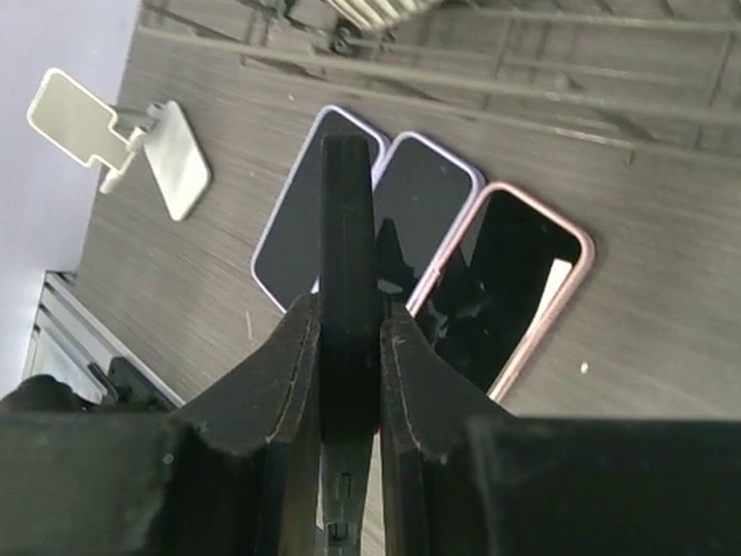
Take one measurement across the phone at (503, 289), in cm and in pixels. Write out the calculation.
Physical size: about 7.7 cm
Edge pixels: (444, 249), (551, 323)
Size in pixels = sqrt((551 - 444)^2 + (323 - 249)^2) = 130 px
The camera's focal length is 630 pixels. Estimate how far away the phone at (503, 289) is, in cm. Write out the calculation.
Distance from the camera = focal length * physical size / size in pixels = 630 * 7.7 / 130 = 37.3 cm
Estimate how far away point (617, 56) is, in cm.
32.8
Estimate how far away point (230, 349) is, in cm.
52.4
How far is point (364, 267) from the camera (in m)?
0.129
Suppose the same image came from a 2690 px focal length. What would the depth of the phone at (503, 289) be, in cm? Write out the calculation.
Distance from the camera = focal length * physical size / size in pixels = 2690 * 7.7 / 130 = 159.3 cm
